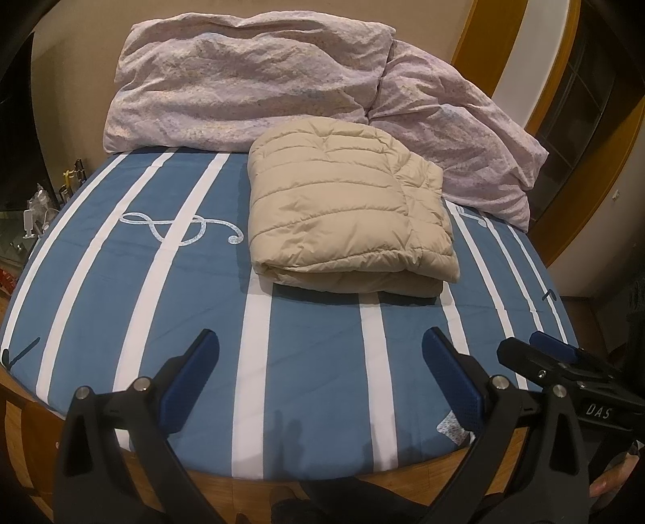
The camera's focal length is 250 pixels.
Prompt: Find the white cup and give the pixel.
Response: No white cup in view, so I can't say.

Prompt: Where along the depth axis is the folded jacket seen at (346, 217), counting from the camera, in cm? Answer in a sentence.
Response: The folded jacket seen at (346, 217) is at a depth of 24.8 cm.

